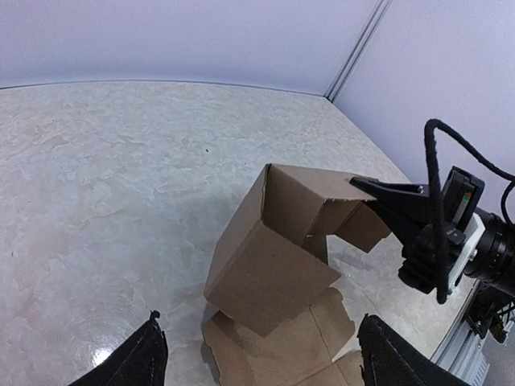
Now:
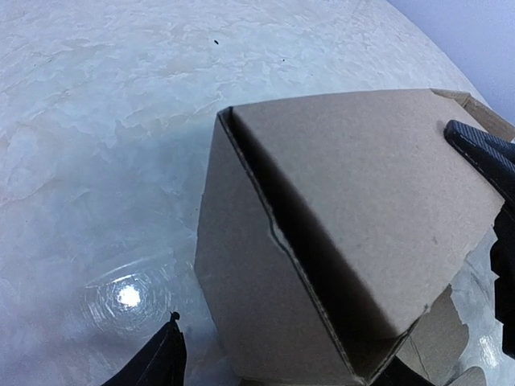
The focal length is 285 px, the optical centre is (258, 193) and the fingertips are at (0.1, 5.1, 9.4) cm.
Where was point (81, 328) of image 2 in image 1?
[132, 276]
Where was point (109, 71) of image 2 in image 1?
[148, 160]
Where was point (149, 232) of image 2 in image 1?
[170, 240]
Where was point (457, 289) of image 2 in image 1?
[347, 297]
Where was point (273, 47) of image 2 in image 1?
[240, 155]
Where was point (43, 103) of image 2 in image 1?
[112, 171]
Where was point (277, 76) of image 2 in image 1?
[240, 173]
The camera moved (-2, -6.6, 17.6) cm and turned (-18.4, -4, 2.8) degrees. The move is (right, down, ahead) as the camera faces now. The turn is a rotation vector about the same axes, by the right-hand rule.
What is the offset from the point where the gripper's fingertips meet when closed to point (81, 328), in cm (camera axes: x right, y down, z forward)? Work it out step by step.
Match in image 1: (132, 276)
Lens distortion: too large to triangulate
Depth by eye ≈ 11.1 cm
Right of the camera ≈ -8.8 cm
Down from the camera ≈ 6.7 cm
From the fingertips = (right, down, depth) - fingertips = (-8.8, 6.7, 11.1) - (0.1, 5.1, 9.4) = (-8.9, 1.6, 1.7) cm
Is that point where the fingertips would close? no
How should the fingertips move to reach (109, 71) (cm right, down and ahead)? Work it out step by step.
Match in image 1: (148, 160)
Lens distortion: too large to triangulate
Depth by eye ≈ 18.8 cm
Right of the camera ≈ -11.6 cm
Down from the camera ≈ -9.6 cm
From the fingertips = (right, down, depth) - fingertips = (-11.6, -9.6, 18.8) - (0.1, 5.1, 9.4) = (-11.7, -14.7, 9.4) cm
Is that point where the fingertips would close? no
